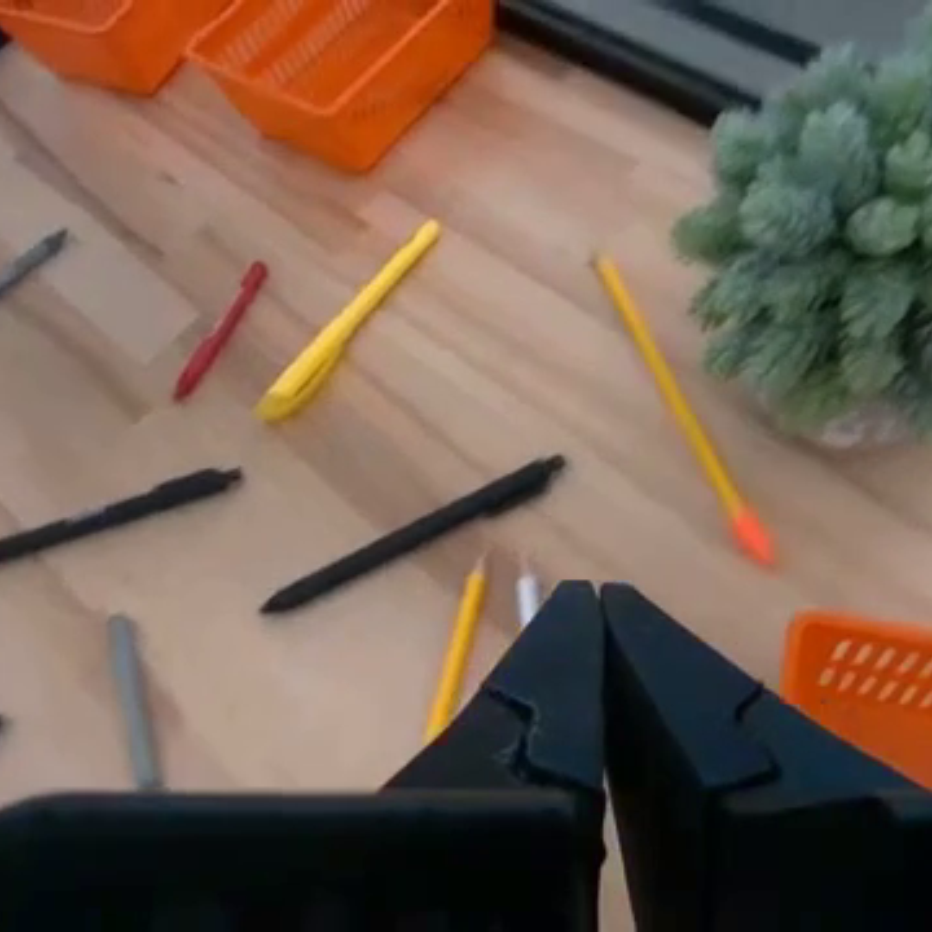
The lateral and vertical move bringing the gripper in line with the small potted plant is 10.2 cm to the right and 3.5 cm up.
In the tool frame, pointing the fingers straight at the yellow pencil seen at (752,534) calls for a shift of 8.1 cm to the right and 8.8 cm down.
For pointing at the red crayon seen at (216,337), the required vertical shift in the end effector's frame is down.
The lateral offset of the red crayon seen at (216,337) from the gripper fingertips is 16.8 cm to the left.
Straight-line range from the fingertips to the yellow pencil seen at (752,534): 24.5 cm.
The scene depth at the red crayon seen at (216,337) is 42.7 cm.
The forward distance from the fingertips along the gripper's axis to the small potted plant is 16.2 cm.
